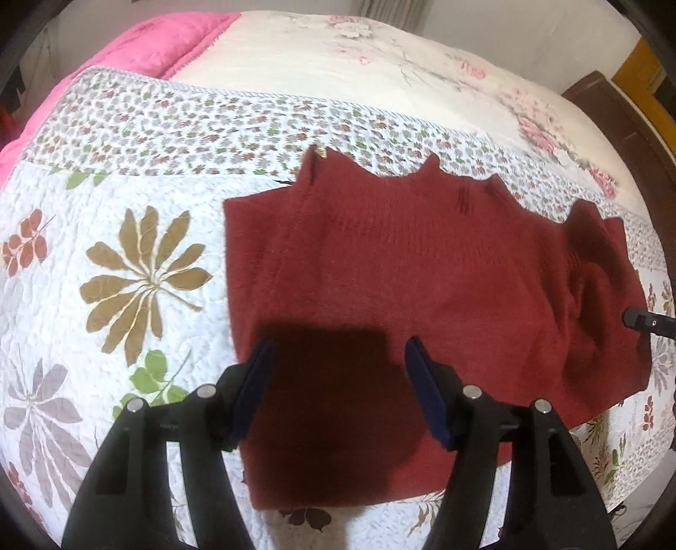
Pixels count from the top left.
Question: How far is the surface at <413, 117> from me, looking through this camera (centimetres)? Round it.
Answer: about 32 cm

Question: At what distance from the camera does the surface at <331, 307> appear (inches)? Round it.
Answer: about 8 in

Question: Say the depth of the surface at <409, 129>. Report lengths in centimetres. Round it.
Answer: about 31 cm

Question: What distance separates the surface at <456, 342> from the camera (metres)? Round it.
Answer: about 0.20 m

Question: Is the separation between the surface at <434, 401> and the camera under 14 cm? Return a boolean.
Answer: true

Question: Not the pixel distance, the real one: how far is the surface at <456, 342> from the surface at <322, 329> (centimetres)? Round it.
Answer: about 12 cm

